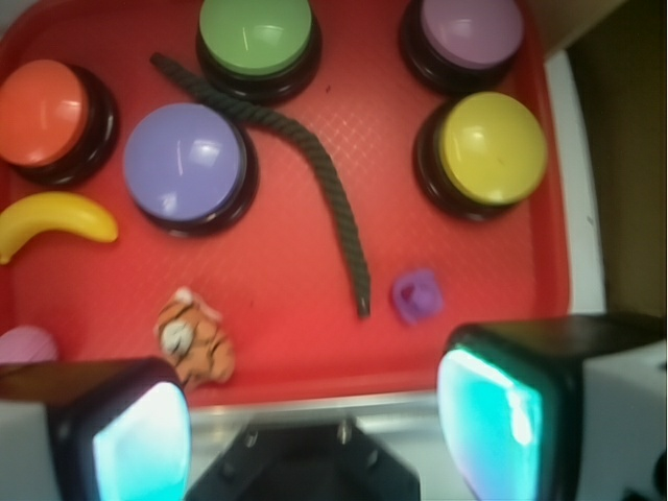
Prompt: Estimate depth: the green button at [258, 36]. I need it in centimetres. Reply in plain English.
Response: Relative to the camera, the green button at [258, 36] sits at a depth of 21.6 centimetres.

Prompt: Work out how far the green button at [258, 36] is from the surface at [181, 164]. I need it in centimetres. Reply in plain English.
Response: The real-world distance between the green button at [258, 36] and the surface at [181, 164] is approximately 9.8 centimetres.

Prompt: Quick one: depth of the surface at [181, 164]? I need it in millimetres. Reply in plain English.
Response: The distance between the lens and the surface at [181, 164] is 207 millimetres.

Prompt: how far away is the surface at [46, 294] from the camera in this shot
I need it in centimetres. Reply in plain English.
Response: The range from the camera to the surface at [46, 294] is 23.4 centimetres.

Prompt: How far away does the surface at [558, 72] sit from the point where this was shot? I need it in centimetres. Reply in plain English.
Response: Relative to the camera, the surface at [558, 72] sits at a depth of 26.2 centimetres.

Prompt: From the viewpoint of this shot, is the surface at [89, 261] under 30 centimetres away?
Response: yep

